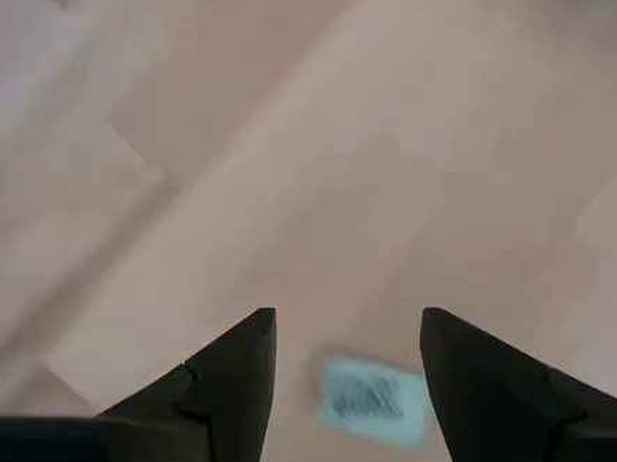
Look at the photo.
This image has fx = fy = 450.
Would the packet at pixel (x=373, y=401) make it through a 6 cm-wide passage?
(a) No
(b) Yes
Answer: b
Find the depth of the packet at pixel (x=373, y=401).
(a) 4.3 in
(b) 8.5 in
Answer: b
